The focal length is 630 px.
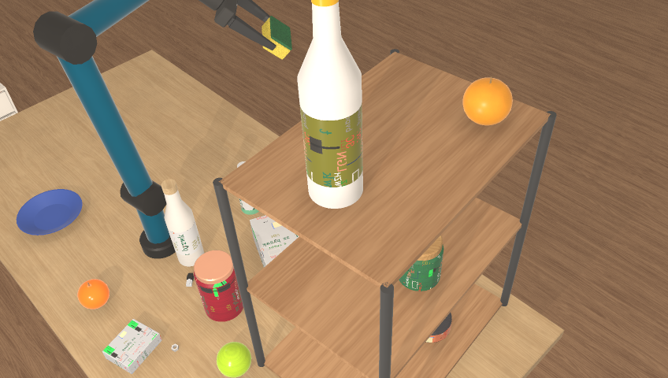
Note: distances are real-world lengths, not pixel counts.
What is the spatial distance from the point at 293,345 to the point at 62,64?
673 millimetres

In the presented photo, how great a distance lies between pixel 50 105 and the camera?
1.887 meters

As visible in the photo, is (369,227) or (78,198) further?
(78,198)

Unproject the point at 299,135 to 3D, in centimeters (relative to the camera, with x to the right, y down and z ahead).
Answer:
(-5.2, -8.1, 95.7)

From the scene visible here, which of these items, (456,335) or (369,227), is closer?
(369,227)

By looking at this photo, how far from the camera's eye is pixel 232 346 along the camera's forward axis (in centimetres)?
119.6

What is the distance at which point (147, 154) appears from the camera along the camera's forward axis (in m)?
1.707

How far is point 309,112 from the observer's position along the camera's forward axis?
743 millimetres

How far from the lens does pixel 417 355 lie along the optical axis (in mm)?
1229

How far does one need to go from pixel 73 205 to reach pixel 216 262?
53.6cm

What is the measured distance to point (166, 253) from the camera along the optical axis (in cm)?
143.4

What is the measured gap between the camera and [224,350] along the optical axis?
1.192 metres

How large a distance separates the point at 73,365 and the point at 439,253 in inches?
69.24

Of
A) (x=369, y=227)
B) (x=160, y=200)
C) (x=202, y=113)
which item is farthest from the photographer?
(x=202, y=113)

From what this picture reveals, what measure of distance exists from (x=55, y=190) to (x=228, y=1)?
66.0 cm

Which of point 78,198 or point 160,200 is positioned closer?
point 160,200

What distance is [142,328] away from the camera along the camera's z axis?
127.7 cm

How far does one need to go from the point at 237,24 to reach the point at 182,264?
0.553 m

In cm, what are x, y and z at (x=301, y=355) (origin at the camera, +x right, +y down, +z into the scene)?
(-6.4, 32.8, 124.0)

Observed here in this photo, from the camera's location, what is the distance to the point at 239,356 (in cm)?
118.4

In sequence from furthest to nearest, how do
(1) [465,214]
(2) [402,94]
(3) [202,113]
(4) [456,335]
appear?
1. (3) [202,113]
2. (4) [456,335]
3. (1) [465,214]
4. (2) [402,94]

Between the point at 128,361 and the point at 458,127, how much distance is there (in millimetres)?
777

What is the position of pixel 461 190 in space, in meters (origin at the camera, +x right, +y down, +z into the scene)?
(0.174, 0.003, 0.859)
